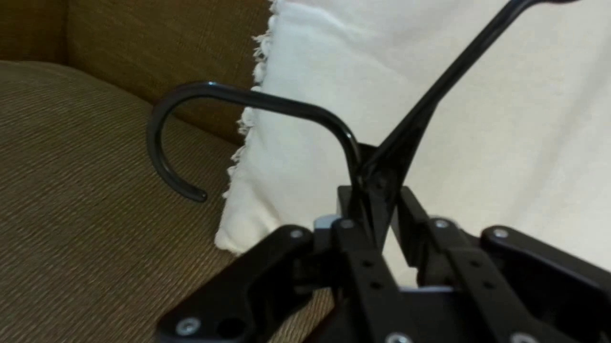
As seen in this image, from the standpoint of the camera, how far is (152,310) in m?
0.217

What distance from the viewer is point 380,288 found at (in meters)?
0.087

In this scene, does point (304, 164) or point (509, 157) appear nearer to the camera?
point (509, 157)

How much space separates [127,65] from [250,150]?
295 millimetres

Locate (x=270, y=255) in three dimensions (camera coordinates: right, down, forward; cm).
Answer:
(-1.1, 2.5, 10.8)

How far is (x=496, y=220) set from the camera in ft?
0.646

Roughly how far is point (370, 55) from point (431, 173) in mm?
73

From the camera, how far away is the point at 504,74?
0.172m

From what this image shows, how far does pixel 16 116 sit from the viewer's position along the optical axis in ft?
0.979

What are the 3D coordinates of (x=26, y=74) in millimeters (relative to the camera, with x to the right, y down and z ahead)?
(-291, -102, 363)

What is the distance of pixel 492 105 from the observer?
0.582 ft

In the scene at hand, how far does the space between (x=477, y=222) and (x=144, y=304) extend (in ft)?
0.676

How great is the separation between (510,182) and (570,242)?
0.051 meters

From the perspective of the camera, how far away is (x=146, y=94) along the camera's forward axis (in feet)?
1.450

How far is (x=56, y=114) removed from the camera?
319mm

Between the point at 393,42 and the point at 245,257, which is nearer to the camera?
the point at 245,257

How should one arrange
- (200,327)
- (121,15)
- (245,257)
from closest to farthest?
1. (200,327)
2. (245,257)
3. (121,15)
